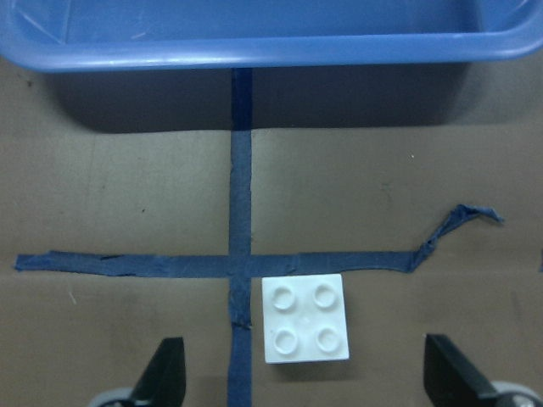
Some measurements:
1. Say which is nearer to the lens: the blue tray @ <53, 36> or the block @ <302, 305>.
the block
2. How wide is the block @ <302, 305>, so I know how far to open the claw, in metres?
0.032 m
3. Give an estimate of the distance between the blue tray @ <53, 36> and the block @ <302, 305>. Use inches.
7.2 in
